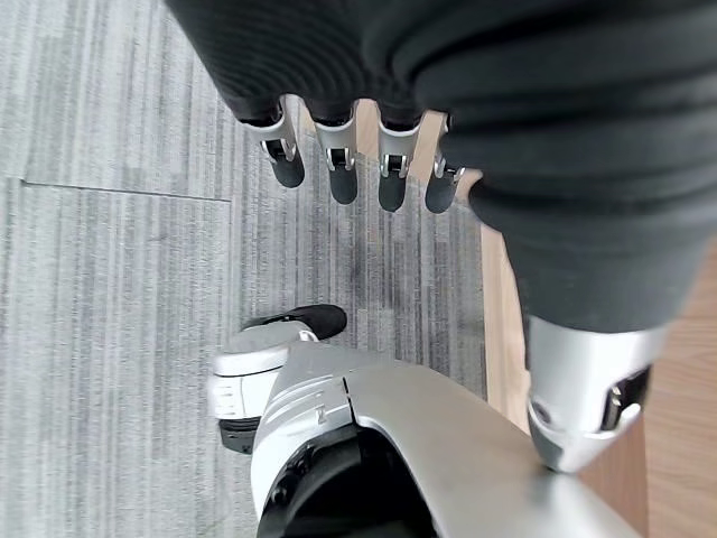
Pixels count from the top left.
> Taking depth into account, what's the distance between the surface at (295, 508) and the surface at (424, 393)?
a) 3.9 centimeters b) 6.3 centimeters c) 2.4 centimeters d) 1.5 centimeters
b
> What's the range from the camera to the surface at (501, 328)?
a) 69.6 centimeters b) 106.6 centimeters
a
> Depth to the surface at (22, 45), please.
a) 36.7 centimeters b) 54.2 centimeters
b
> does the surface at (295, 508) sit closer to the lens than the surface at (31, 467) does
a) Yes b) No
a
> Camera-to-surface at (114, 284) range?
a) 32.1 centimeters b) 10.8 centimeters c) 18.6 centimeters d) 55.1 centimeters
d
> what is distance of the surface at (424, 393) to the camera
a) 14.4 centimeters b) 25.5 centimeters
a
